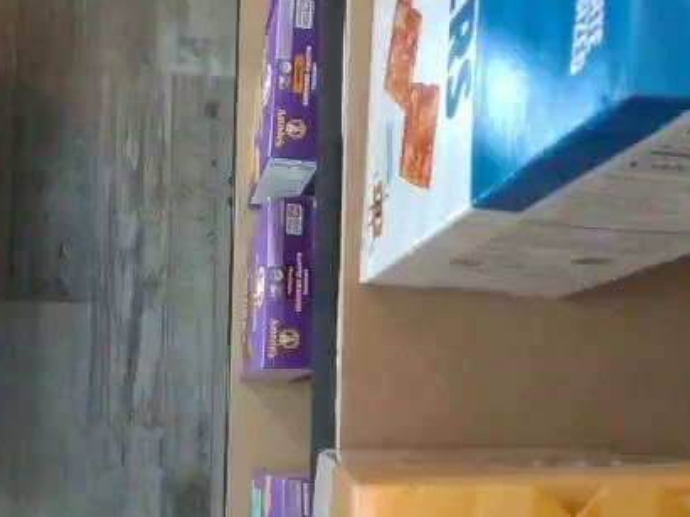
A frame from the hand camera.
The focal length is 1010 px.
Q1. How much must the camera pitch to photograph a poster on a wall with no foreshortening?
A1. roughly 76 deg

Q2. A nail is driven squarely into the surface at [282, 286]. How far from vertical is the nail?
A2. roughly 3 deg

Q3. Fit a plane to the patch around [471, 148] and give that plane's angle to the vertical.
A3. roughly 0 deg

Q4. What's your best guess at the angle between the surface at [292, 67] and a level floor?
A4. roughly 3 deg

